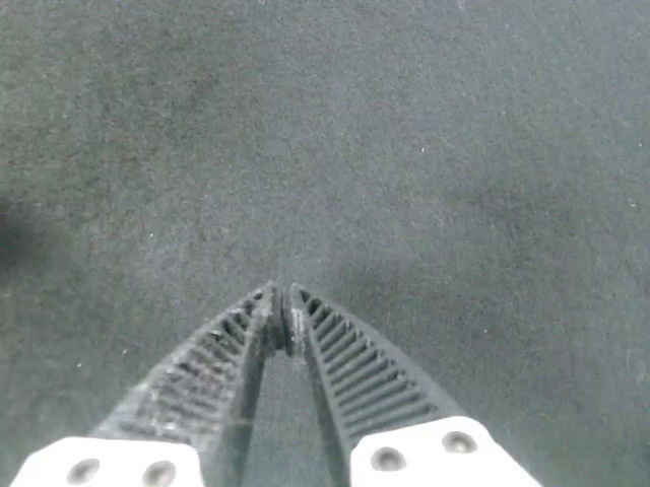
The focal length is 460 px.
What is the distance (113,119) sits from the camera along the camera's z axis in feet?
0.613

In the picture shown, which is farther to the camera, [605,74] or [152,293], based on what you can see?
[605,74]

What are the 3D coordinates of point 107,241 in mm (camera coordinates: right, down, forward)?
(-79, 2, 172)

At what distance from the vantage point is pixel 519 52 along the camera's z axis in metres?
0.225

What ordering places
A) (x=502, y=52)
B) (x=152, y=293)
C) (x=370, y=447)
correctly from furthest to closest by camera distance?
(x=502, y=52) → (x=152, y=293) → (x=370, y=447)

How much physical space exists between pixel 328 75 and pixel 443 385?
0.138m

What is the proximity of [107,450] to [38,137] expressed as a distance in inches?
5.91

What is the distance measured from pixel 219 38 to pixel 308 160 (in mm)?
69

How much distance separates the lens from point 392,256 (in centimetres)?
18.5

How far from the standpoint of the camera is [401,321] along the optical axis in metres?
0.178

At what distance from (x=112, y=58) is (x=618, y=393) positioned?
24.6 centimetres

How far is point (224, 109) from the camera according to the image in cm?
19.5

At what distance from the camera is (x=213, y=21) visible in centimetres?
20.7

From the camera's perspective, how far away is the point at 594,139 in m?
0.215

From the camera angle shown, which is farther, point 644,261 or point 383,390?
point 644,261

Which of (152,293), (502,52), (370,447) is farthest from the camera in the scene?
(502,52)

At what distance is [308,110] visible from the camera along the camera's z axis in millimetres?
200

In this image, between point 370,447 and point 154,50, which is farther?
point 154,50

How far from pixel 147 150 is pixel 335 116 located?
7.9 centimetres

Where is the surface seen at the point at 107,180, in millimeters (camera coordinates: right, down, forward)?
(-82, -22, 179)

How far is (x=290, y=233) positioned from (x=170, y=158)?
0.187 feet

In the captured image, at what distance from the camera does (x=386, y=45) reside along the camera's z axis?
0.215 meters

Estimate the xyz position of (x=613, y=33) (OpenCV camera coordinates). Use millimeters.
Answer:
(153, -105, 238)
